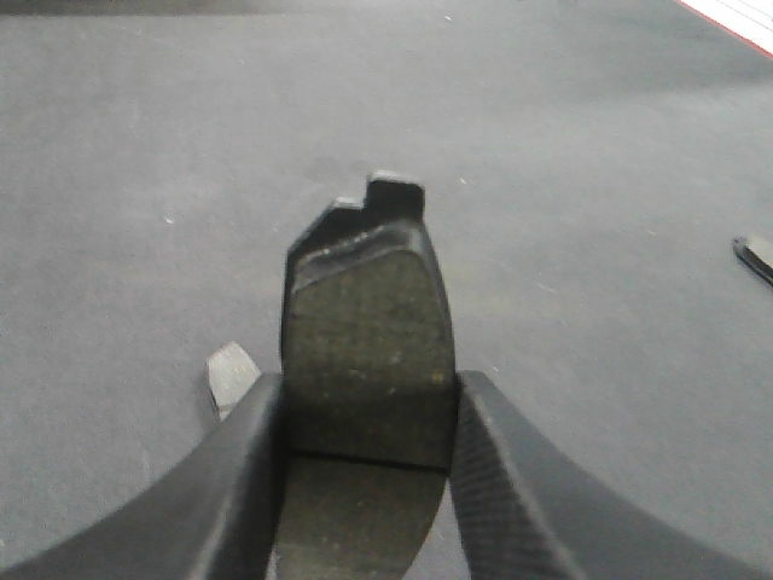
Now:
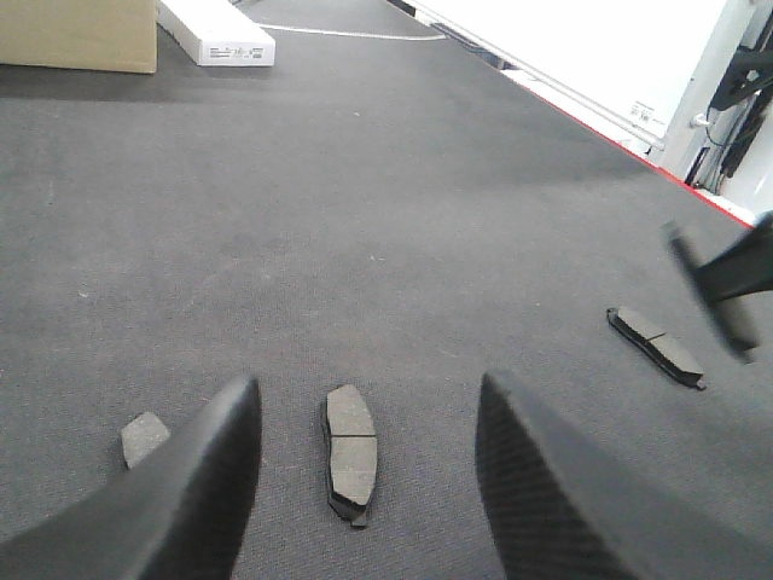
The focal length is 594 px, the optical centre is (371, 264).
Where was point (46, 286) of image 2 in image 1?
[134, 212]
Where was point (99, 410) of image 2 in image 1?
[186, 338]
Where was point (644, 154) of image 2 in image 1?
out of view
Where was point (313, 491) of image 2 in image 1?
hidden
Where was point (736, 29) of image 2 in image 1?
out of view
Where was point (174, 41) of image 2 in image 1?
out of view
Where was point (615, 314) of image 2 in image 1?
[744, 245]
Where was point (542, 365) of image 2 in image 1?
[655, 302]
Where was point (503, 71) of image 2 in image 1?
out of view
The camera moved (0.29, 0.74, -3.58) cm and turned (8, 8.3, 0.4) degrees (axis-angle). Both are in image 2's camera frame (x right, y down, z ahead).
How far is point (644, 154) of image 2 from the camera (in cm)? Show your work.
Same point in image 1: out of view, so can't triangulate
Estimated depth: about 107.8 cm
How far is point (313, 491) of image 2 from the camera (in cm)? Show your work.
Same point in image 1: hidden, so can't triangulate
Estimated depth: about 39.6 cm
